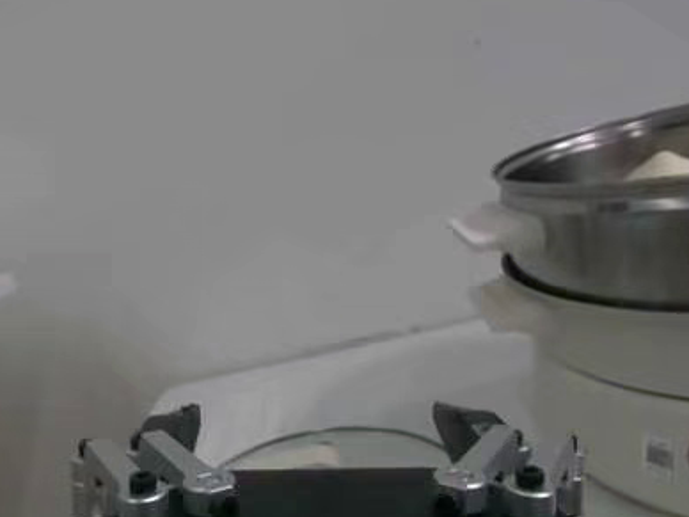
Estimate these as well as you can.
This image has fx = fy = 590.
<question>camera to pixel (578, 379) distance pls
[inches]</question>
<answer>About 15.6 inches</answer>
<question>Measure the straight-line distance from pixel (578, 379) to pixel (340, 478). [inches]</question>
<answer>About 10.8 inches</answer>
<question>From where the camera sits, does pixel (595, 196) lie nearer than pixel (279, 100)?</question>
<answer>Yes</answer>
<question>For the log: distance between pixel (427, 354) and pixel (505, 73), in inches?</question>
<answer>About 12.9 inches</answer>
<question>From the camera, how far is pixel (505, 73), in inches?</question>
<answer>About 26.8 inches</answer>
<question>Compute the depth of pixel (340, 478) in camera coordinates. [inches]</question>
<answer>About 6.8 inches</answer>
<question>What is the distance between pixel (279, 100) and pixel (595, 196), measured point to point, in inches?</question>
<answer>About 16.6 inches</answer>
